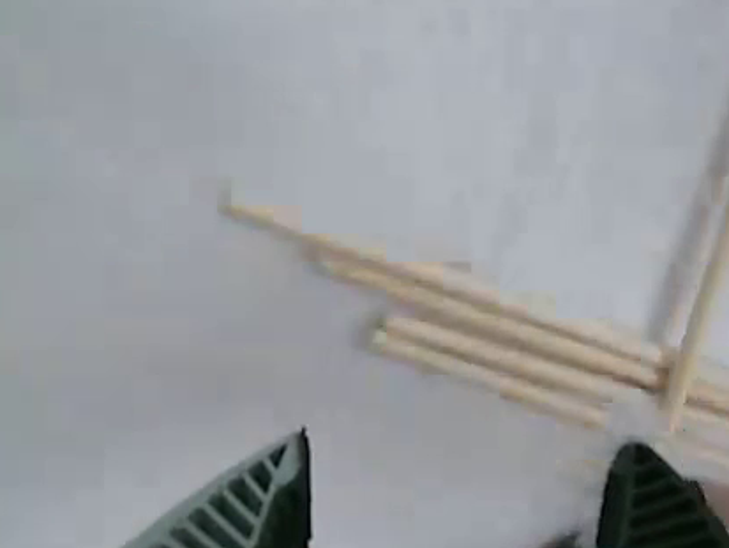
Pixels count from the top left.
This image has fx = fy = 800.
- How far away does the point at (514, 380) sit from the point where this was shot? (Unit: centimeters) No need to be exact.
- 22 cm
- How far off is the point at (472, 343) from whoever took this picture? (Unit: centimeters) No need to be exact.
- 21 cm
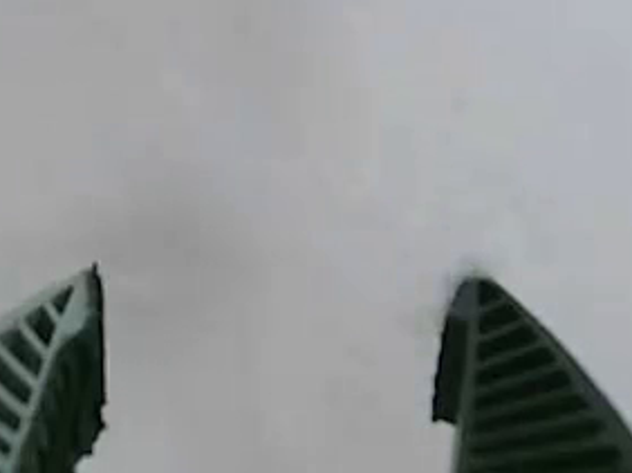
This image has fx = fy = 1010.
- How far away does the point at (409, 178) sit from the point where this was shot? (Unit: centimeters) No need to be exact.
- 18 cm
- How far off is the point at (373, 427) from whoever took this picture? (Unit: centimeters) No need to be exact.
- 19 cm
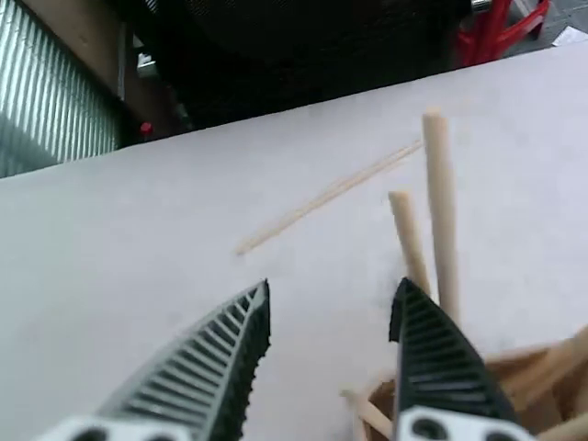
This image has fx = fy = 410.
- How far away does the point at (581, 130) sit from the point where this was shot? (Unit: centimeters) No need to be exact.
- 35 cm
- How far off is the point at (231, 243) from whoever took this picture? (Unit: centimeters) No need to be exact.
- 36 cm
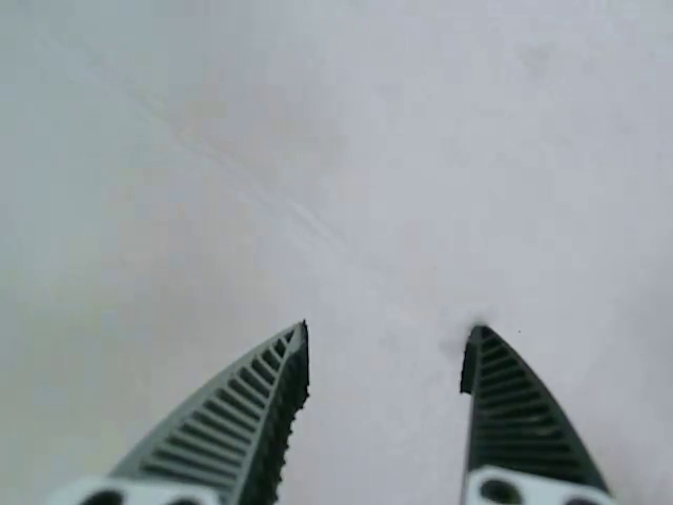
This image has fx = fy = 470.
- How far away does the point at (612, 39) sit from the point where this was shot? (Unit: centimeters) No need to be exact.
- 26 cm
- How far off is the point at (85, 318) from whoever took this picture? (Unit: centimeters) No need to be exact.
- 26 cm
